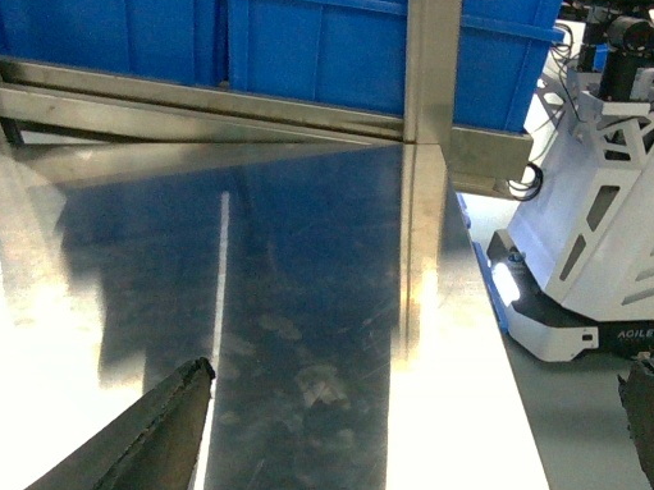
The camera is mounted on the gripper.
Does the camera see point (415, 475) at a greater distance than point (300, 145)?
No
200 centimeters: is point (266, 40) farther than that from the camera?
No
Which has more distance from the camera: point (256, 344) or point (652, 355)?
Point (652, 355)
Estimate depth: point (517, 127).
77.0 centimeters
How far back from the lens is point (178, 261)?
45.7 centimeters
